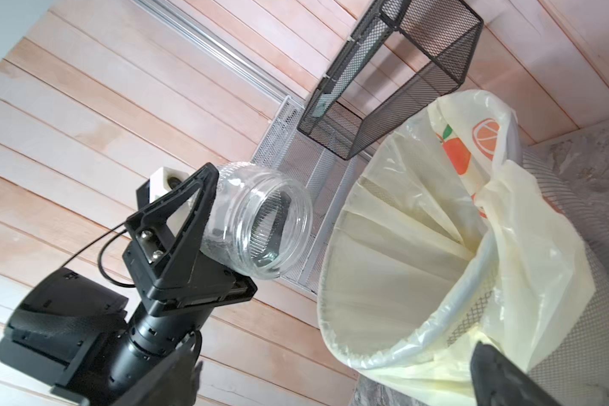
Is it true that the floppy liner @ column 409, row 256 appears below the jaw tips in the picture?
no
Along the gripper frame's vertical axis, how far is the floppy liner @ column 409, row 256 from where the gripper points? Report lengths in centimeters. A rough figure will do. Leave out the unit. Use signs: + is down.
15
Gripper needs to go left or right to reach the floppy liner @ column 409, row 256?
right
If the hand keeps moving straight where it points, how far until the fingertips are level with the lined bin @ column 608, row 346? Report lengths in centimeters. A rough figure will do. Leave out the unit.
10
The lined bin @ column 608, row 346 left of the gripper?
no
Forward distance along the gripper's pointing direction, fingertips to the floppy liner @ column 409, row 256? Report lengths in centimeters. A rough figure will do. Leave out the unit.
26
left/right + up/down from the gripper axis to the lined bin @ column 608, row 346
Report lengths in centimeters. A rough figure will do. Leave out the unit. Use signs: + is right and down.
[23, 12]
